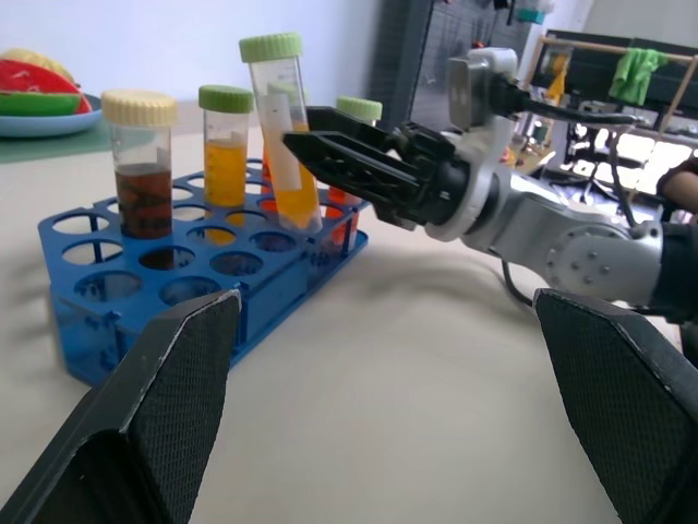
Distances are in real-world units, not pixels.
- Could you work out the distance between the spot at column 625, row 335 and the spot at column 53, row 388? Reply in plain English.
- As the crow flies, the spot at column 625, row 335 to the spot at column 53, row 388 is 22.3cm.
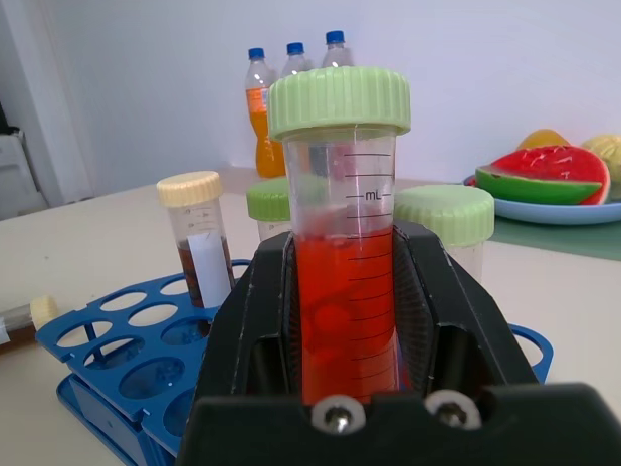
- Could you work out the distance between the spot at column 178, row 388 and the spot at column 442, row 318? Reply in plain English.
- As the crow flies, the spot at column 178, row 388 to the spot at column 442, row 318 is 12.9cm.
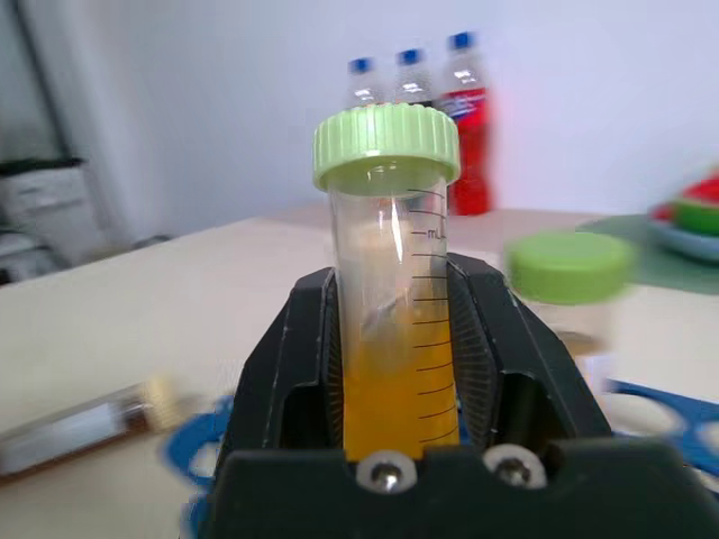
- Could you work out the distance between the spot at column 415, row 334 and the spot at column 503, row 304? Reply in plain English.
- As the crow flies, the spot at column 415, row 334 to the spot at column 503, row 304 is 2.1cm.
